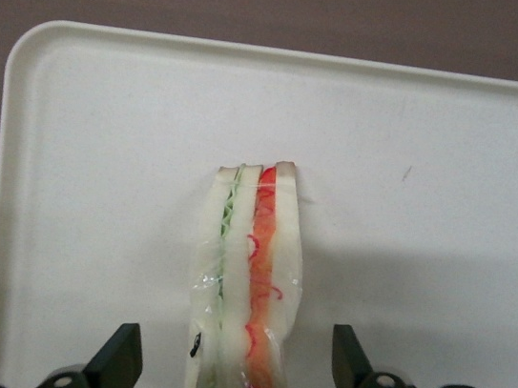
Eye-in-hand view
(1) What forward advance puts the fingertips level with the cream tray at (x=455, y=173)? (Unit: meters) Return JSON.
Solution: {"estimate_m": 0.066}
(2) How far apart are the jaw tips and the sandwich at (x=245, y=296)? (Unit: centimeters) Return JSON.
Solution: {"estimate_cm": 1.8}
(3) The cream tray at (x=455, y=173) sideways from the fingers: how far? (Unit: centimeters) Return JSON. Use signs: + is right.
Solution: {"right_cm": 12.4}
